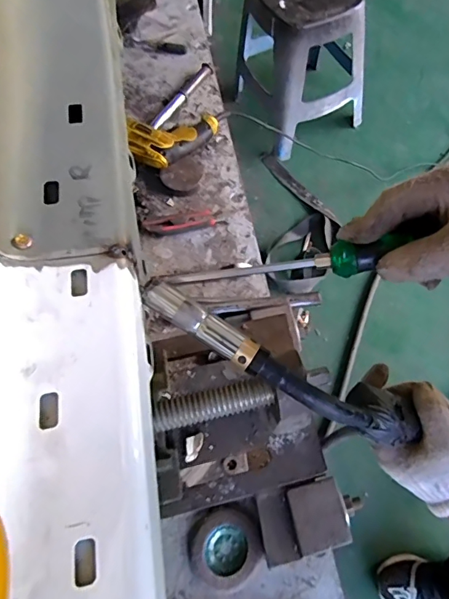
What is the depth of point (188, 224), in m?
0.826
